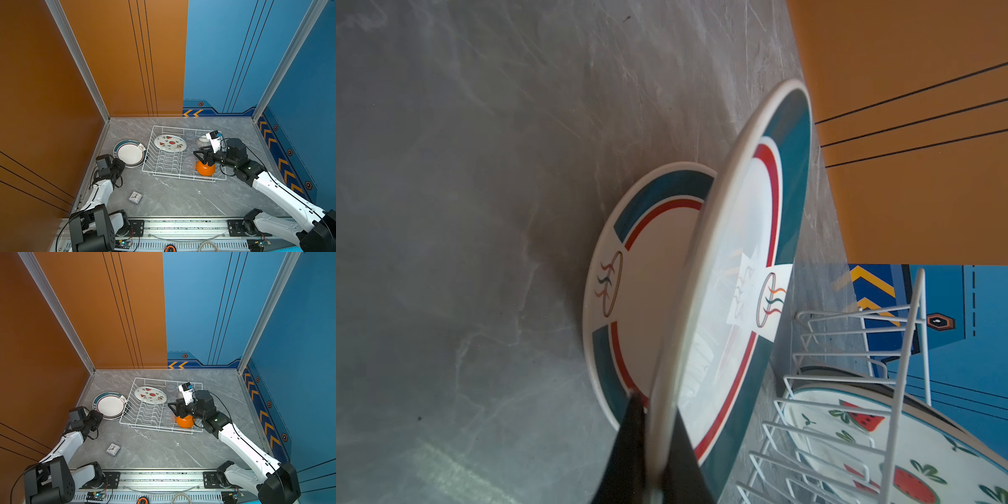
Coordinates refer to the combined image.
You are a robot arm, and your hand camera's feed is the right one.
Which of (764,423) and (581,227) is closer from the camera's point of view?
(581,227)

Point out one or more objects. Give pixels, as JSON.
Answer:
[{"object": "teal plate", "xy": [739, 271]}]

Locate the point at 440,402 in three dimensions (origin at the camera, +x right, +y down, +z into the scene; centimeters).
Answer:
(-9.5, 5.8, 10.9)

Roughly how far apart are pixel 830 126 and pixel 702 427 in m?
0.46

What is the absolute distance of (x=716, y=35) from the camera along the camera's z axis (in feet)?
0.82

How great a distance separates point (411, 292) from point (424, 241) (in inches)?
0.74

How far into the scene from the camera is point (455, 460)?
0.372 feet

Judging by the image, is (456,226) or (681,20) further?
(681,20)

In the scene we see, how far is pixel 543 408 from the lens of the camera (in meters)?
0.14

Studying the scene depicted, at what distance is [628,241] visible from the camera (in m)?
0.17

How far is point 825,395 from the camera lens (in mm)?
272

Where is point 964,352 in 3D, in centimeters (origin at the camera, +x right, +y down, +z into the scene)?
(55.6, 17.9, 58.4)

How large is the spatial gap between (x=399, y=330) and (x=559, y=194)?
84mm

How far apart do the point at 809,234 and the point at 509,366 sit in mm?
390

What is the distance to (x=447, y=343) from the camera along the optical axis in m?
0.11

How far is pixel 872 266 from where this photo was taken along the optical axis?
569 mm

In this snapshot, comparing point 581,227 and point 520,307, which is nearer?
point 520,307

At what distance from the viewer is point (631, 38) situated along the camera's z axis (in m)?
0.18
